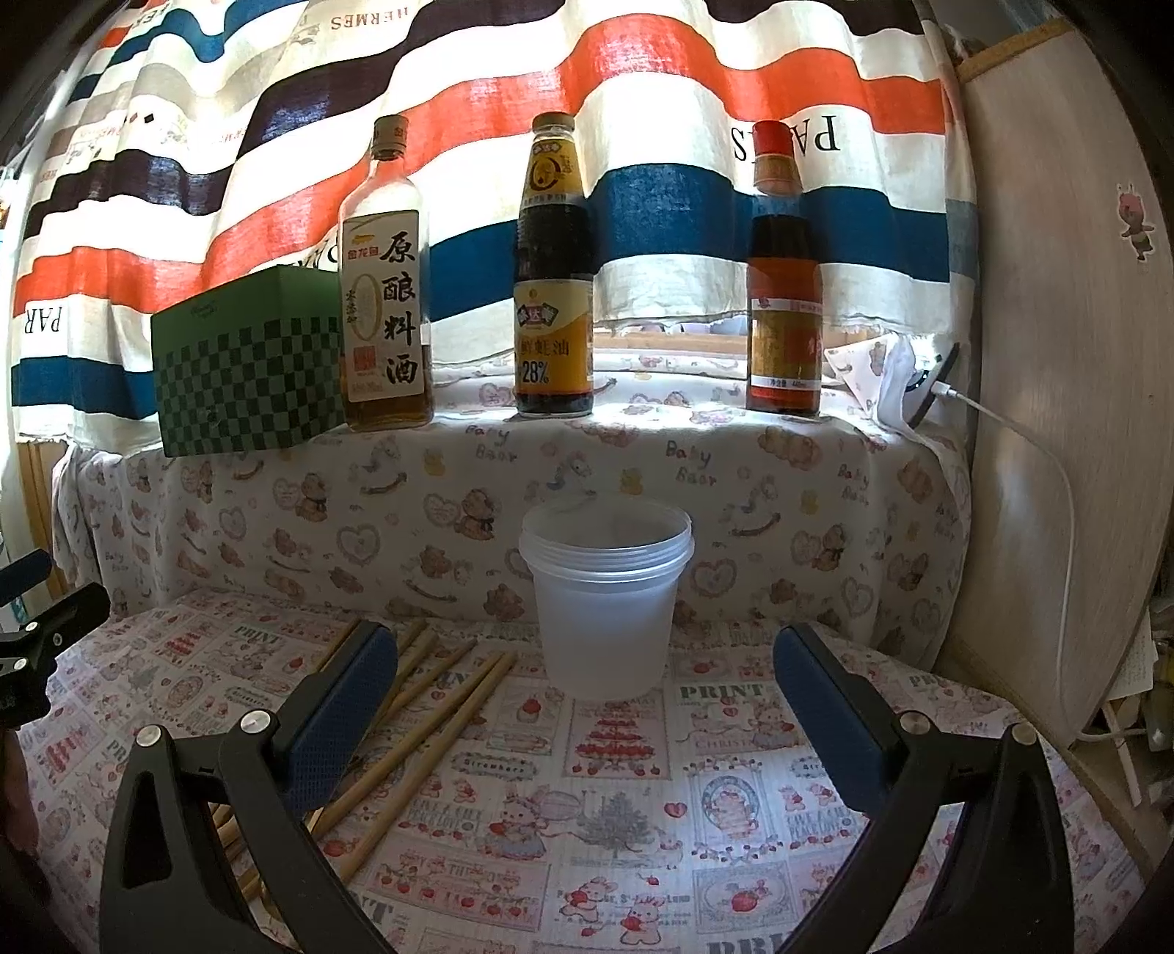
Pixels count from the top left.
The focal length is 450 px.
- Of the two upright gridlines in a rule-of-thirds overlay, which one, left or right, is more distant from the green checkered box near x=246, y=356?
[1] right [2] left
- [1]
- If we cropped this photo down to only its left half, would the green checkered box near x=246, y=356 still be in it?
[1] no [2] yes
- [2]
- Panning which way, right or left, would bring the dark bottle near x=784, y=352 through the centre of the view before it exits?
[1] right [2] left
- [1]
